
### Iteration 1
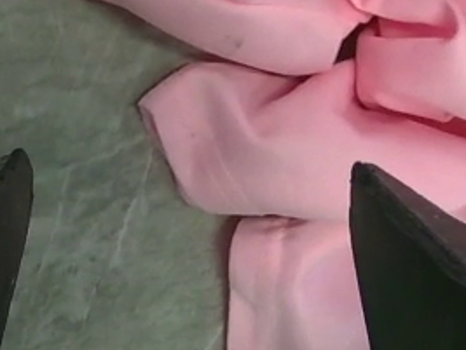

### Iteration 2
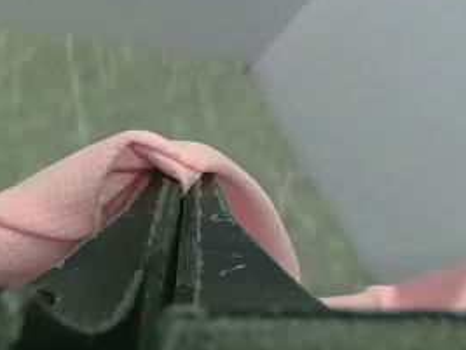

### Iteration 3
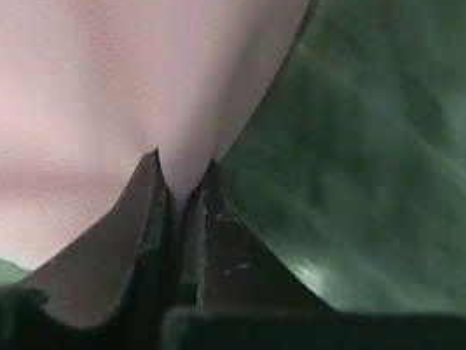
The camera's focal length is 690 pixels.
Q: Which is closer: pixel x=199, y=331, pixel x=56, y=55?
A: pixel x=199, y=331
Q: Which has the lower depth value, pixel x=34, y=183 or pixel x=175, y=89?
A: pixel x=175, y=89
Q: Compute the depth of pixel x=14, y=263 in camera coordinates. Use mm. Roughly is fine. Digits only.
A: 175
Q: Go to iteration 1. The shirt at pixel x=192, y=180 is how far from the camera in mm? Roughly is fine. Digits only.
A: 254
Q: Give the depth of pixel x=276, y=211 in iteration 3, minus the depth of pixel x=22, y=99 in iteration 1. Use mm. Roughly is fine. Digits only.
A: -66
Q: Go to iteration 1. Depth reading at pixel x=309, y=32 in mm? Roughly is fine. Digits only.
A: 242
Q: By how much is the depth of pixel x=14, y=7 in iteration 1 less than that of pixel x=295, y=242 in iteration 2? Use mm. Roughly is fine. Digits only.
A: 665
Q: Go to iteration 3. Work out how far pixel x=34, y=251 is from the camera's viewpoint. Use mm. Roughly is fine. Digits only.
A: 170
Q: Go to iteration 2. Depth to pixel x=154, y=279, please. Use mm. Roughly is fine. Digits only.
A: 87
